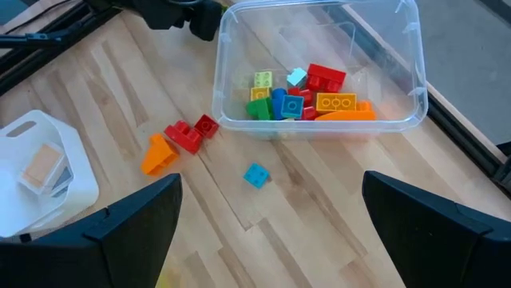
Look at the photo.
gripper-closest of the green block at (x=259, y=109) and the orange block at (x=162, y=154) = green block
L/R offset to the small blue block at (x=256, y=175) (centimeters; positive means right) = -0.7
